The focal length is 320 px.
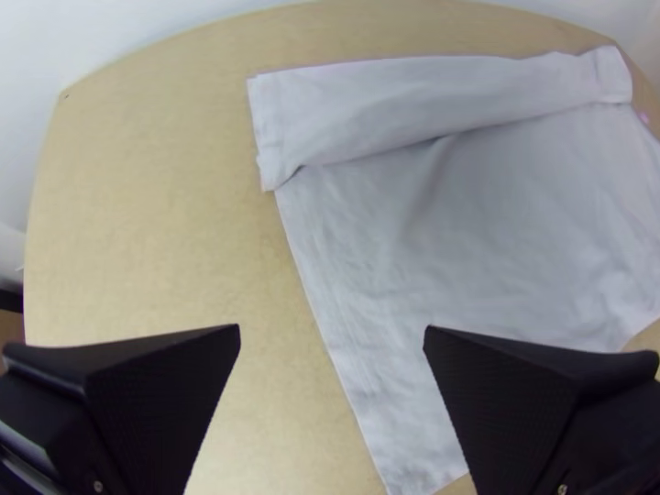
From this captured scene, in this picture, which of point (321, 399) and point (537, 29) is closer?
point (321, 399)

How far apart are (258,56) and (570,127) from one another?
393 millimetres

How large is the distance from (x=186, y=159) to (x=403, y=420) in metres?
0.287

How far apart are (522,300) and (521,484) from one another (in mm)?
217

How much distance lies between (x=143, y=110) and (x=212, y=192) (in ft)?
0.528

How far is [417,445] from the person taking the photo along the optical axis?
19.4 cm

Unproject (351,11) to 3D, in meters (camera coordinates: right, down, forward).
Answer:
(0.029, -0.330, 0.351)

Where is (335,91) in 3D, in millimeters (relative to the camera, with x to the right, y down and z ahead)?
(5, -157, 292)

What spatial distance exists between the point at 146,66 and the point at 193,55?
0.073m

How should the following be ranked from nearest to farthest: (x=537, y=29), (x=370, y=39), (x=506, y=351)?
(x=506, y=351) → (x=370, y=39) → (x=537, y=29)

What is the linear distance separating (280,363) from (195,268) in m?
0.100

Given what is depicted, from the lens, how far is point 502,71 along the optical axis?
0.317 metres

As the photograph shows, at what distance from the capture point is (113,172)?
0.869 feet

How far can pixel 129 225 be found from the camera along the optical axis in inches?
9.70

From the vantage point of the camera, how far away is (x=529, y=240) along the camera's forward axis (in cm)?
24.4

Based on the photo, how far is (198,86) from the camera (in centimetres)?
29.9

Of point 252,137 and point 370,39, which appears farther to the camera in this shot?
point 370,39

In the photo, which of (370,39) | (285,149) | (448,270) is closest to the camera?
(448,270)

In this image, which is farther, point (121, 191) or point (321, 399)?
point (121, 191)

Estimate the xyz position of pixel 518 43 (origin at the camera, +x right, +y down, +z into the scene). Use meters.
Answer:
(0.291, -0.319, 0.350)

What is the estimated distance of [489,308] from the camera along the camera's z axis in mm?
226

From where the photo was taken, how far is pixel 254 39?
1.069ft

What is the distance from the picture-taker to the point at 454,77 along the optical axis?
1.004 feet
